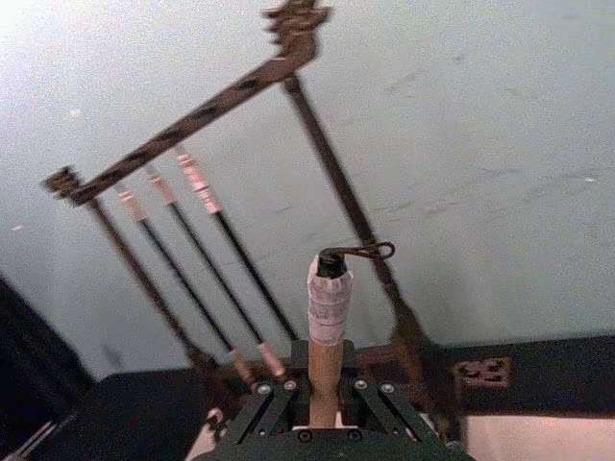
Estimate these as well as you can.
Check: the brush handle at pixel column 327, row 326 nearer than 8 centimetres to camera?

No.

Which is the more faraway one, the spot at column 296, row 292 or the spot at column 400, row 251?

The spot at column 296, row 292.

Is the distance from the camera to the spot at column 581, row 416 smaller than the distance from the camera to the spot at column 357, row 319?

Yes.

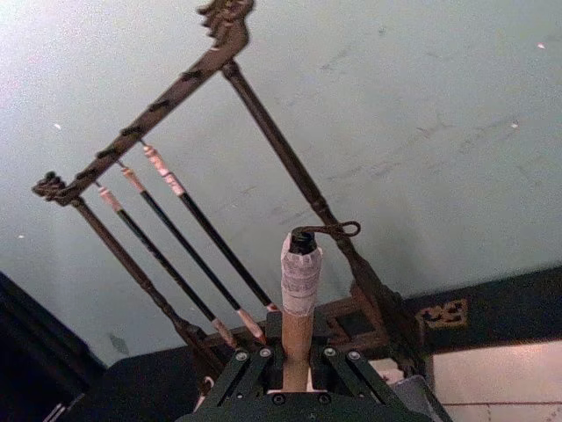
Check: the handle at pixel column 298, row 338 nearer than 20 centimetres to camera?

Yes.

Which is the more faraway one, the spot at column 378, row 192 or the spot at column 497, row 140?

The spot at column 378, row 192.

Is the distance from the camera to the spot at column 173, row 144 smaller than the distance from the camera to the spot at column 416, row 391?

No.

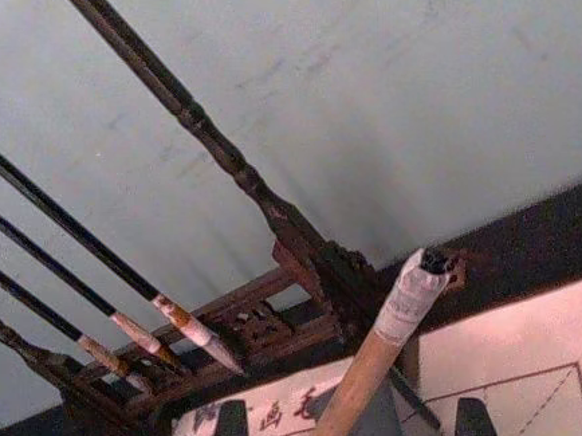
Check: the brush at pixel column 365, row 356 nearer than 30 centimetres to camera?

Yes.

Which is the more faraway one, the spot at column 170, row 251 or the spot at column 578, row 213?

The spot at column 170, row 251.

Is the distance from the camera to the spot at column 456, row 189 smaller than the distance from the camera to the spot at column 463, row 57?

No.

